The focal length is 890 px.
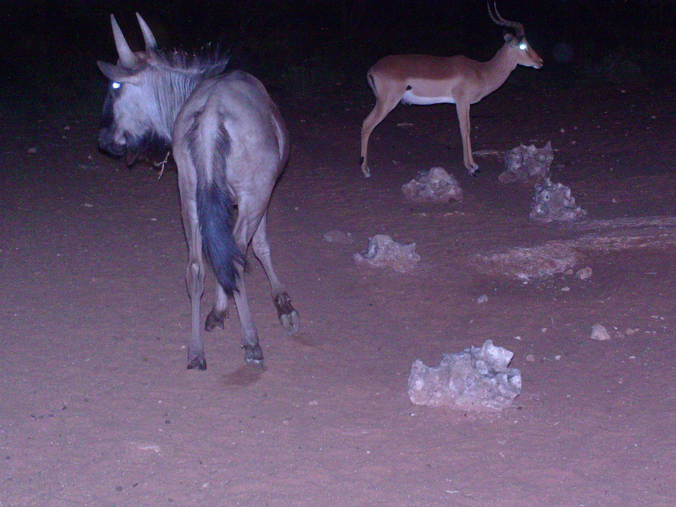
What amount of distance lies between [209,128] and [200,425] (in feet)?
6.14

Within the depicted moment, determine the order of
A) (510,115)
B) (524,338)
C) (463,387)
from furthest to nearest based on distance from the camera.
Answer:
(510,115) → (524,338) → (463,387)

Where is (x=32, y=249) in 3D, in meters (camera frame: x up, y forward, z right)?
(0.03, 7.75, -2.61)

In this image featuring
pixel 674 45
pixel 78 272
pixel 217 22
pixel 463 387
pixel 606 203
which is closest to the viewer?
pixel 463 387

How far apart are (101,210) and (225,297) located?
3.06 meters

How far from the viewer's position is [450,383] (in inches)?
202

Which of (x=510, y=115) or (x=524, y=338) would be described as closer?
(x=524, y=338)

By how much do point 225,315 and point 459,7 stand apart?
18004 millimetres

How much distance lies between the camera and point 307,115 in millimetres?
13577

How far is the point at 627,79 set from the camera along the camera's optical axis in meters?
14.7

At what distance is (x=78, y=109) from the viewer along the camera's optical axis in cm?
1333

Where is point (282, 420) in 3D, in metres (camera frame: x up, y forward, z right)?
(-0.95, 5.08, -0.31)

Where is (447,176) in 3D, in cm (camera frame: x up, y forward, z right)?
(83, 952, 118)

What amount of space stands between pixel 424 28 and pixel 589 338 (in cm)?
1580

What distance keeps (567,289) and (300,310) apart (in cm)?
210

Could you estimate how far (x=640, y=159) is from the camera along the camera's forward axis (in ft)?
34.3

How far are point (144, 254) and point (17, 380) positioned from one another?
94.9 inches

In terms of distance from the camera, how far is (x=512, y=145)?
11.8m

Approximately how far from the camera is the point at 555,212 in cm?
855

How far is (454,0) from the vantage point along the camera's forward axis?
921 inches

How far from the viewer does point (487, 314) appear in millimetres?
6543

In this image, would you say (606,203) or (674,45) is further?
(674,45)

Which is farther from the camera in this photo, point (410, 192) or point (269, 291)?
point (410, 192)
